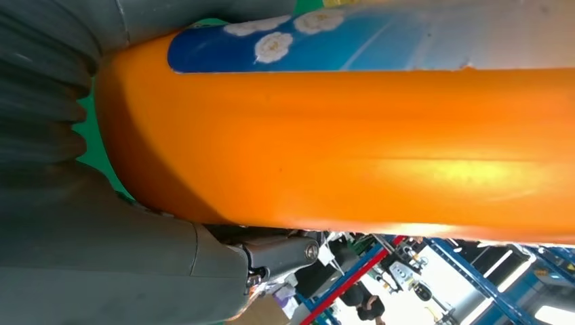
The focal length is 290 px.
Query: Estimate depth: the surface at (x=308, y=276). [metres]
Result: 1.002
